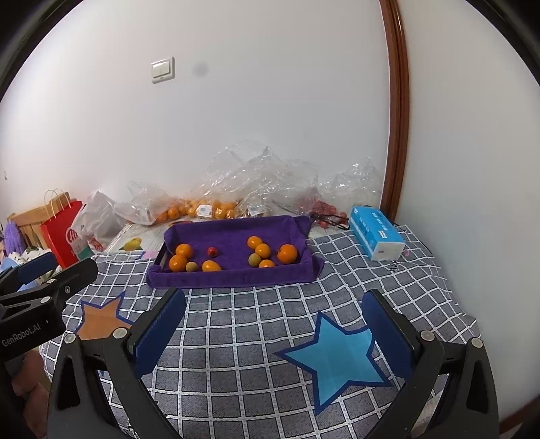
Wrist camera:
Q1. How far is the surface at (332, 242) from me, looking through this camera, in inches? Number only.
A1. 19.7

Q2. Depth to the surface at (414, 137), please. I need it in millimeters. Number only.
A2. 519

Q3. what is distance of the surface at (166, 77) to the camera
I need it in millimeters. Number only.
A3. 485

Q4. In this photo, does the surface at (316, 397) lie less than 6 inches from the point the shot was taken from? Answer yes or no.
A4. no

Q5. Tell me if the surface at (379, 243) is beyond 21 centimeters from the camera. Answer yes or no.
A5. yes

